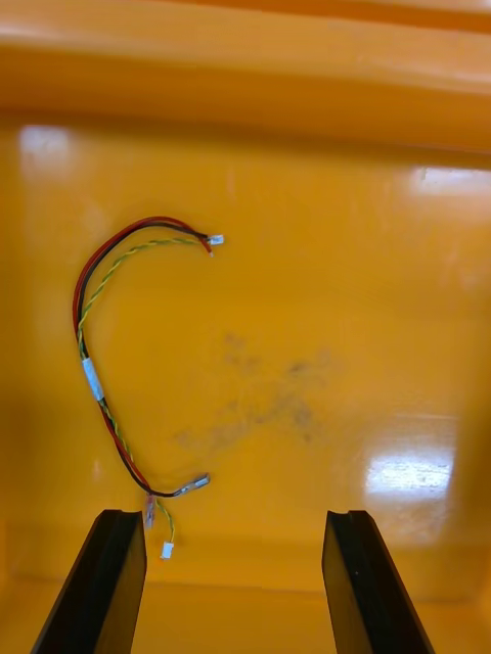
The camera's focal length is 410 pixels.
Question: Give me the range from the camera to the spot at (224, 345). I need it in cm.
Answer: Around 20 centimeters.

Question: Taking 10 centimeters as the threshold, is the spot at (163, 334) beyond it from the camera? Yes or no?
Answer: yes

Question: What's the depth to the spot at (463, 484)? I need it in cm.
Answer: That's 23 centimeters.

